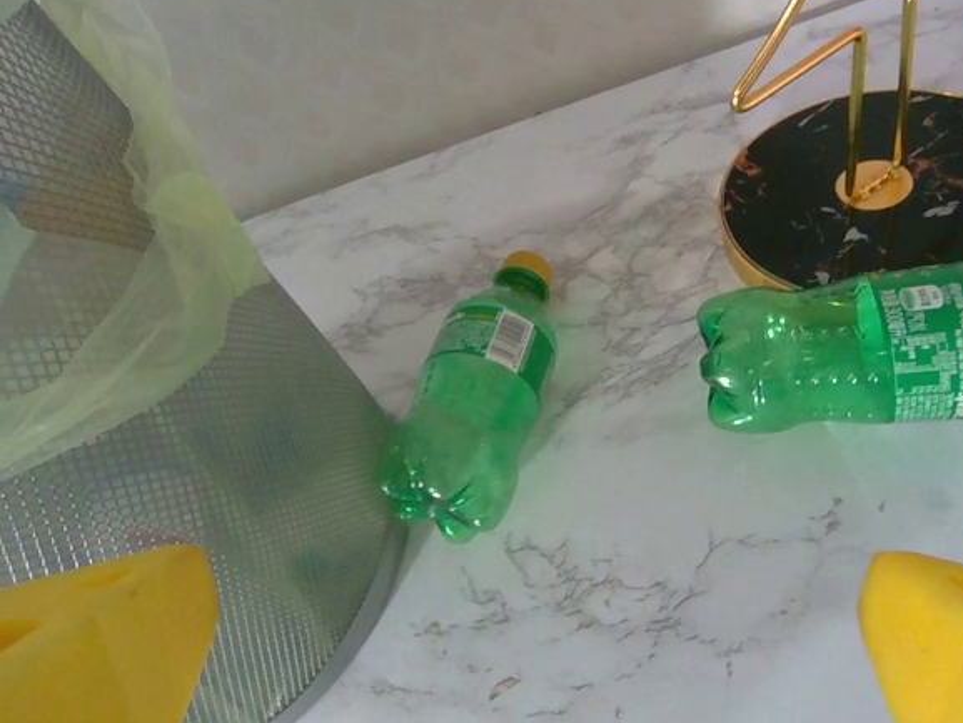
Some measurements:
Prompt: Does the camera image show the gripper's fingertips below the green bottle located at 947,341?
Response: Yes.

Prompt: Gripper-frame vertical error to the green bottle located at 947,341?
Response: Go 2.9 cm down.

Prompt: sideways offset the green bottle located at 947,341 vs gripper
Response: About 14.6 cm to the right.

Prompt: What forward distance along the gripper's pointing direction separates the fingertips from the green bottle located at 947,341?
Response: The green bottle located at 947,341 is 14.3 cm ahead.

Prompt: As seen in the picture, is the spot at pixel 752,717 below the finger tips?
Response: Yes.

